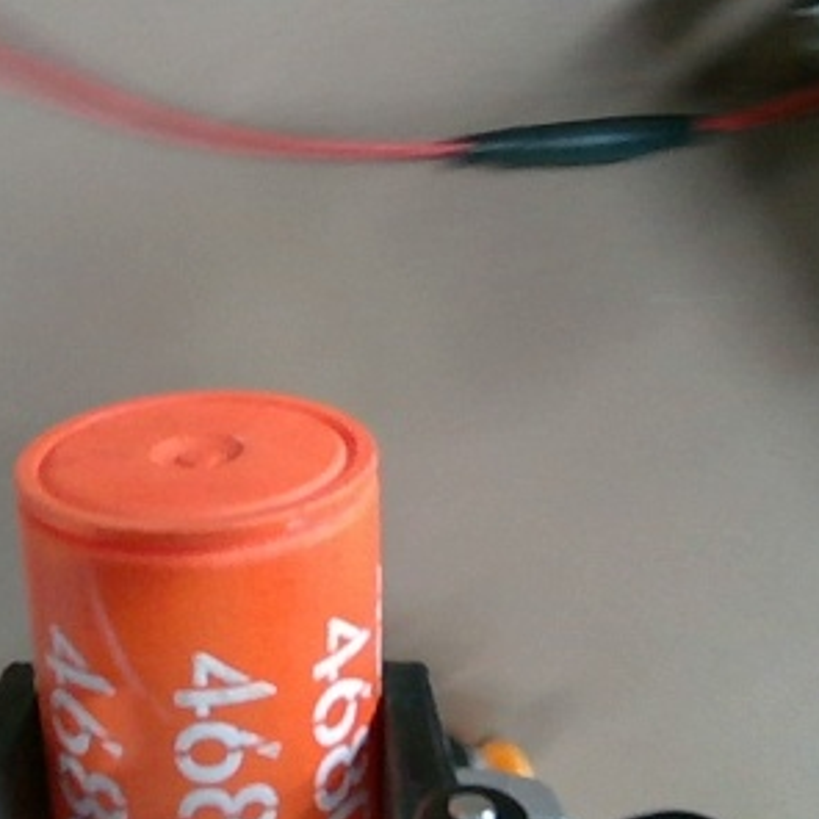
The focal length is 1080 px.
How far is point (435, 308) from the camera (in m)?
0.266
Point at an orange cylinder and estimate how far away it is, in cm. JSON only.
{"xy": [200, 529], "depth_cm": 11.3}
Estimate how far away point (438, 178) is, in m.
0.255
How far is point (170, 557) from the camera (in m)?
0.113
